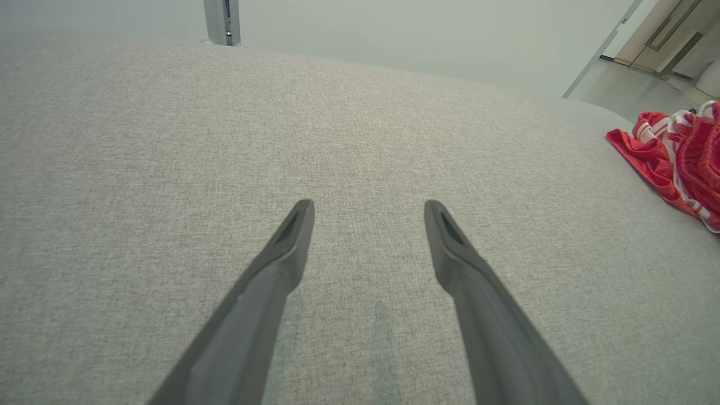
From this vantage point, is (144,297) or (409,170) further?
(409,170)

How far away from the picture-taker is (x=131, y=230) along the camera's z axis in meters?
0.14

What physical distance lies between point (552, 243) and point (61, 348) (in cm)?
28.6

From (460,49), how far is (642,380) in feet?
2.24

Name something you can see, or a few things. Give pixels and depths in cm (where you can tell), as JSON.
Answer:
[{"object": "doorway", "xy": [664, 34]}, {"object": "red garment", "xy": [680, 163]}, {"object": "metal post", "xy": [222, 23], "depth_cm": 53.9}]

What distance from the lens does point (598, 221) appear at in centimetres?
23.1

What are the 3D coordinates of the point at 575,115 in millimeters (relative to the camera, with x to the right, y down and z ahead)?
(332, -122, 415)

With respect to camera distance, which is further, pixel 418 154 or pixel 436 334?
pixel 418 154

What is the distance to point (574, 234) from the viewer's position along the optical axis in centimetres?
21.3

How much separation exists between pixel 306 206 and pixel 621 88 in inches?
131.16

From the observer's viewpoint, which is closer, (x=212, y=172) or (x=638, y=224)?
(x=212, y=172)

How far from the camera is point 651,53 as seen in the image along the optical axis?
255.9 cm

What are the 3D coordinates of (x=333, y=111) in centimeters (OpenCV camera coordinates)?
(-2.4, -7.5, 24.7)

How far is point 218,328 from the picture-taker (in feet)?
0.19

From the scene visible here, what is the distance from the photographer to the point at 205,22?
52.8cm

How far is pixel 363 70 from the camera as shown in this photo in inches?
13.10

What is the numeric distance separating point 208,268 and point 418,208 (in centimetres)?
13.1

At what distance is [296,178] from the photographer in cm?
18.4
